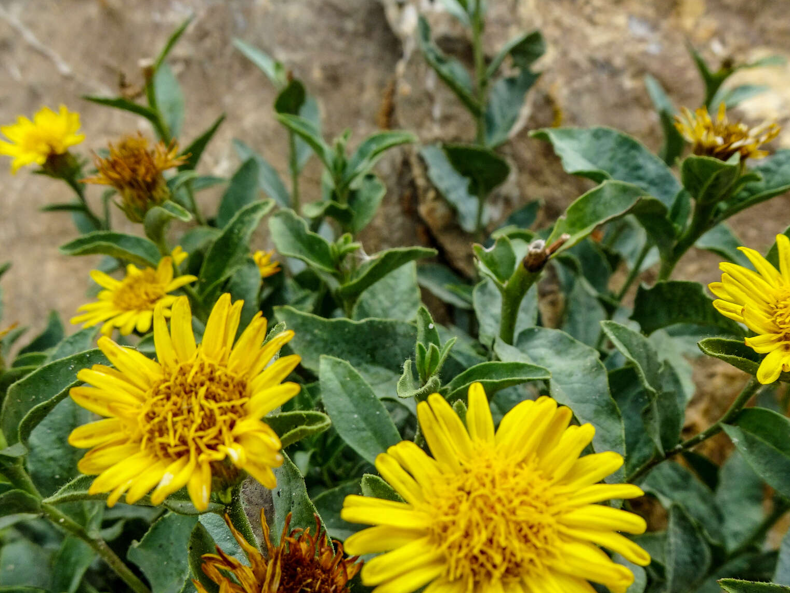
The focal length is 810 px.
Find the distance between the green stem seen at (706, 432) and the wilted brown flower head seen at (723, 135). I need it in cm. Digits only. 5.8
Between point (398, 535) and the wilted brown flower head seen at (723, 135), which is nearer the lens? point (398, 535)
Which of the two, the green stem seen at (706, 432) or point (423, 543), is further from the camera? green stem seen at (706, 432)
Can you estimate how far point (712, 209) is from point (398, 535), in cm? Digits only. 9.7
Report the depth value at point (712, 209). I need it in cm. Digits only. 16.3
